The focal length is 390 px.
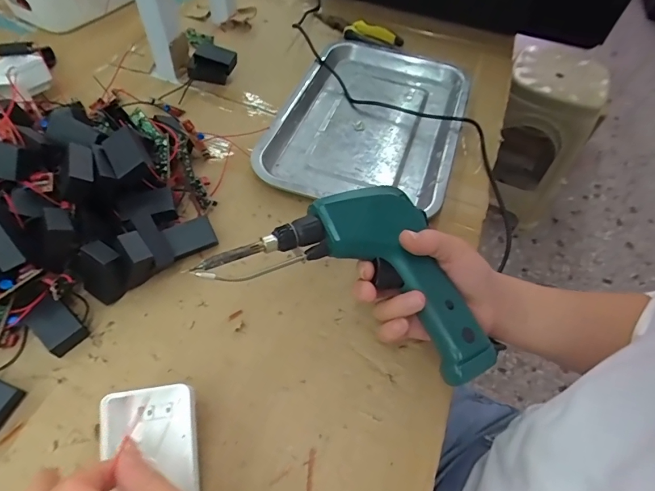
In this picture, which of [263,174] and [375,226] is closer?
[375,226]

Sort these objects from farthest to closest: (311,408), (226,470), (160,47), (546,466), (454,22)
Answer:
1. (454,22)
2. (160,47)
3. (311,408)
4. (226,470)
5. (546,466)

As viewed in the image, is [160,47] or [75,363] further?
[160,47]

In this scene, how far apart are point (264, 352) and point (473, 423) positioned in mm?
275

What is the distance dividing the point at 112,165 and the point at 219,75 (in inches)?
9.34

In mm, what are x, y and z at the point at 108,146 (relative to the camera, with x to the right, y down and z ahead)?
(-200, -91, 362)

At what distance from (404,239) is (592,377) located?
15.4 centimetres

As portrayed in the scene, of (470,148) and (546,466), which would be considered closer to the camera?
(546,466)

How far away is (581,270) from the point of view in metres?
1.444

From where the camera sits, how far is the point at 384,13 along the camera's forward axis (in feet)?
2.366

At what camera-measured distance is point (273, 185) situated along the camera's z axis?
1.365 ft

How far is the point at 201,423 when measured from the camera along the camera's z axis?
29.4 centimetres

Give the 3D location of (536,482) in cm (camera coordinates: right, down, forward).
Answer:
(13.2, 15.0, 24.9)

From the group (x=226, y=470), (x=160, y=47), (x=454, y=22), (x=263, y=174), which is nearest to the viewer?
(x=226, y=470)

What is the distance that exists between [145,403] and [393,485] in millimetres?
185

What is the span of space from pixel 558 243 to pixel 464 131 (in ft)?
4.066

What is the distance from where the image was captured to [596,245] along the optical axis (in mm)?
1509

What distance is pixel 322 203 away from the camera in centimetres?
30.1

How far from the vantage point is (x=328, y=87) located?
0.543 meters

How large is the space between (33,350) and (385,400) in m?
0.287

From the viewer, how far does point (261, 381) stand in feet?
1.033

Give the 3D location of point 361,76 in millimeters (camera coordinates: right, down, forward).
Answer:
(49, -241, 562)

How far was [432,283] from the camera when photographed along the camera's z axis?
1.008 ft
